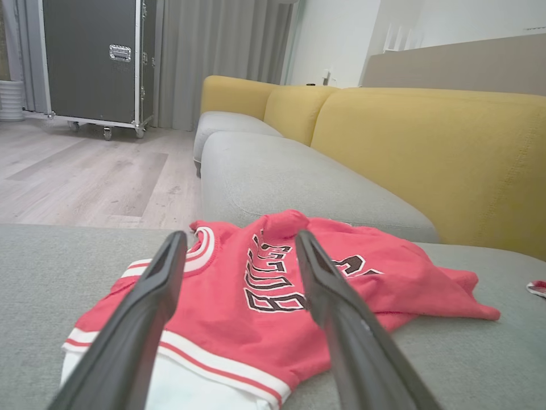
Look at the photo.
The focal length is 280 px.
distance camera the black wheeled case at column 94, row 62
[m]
2.029 metres
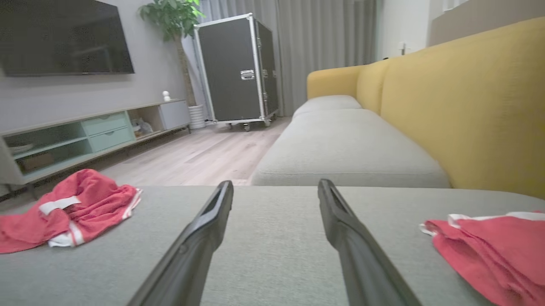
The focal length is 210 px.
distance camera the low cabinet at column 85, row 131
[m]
1.749 metres
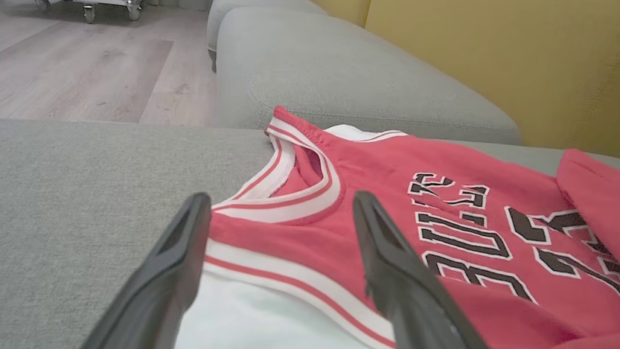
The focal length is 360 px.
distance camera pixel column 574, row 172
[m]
0.313 metres
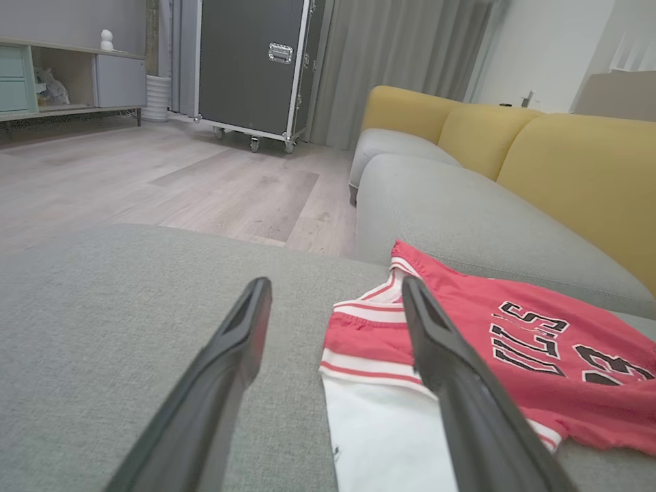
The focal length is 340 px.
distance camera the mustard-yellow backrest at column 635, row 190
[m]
0.802 metres
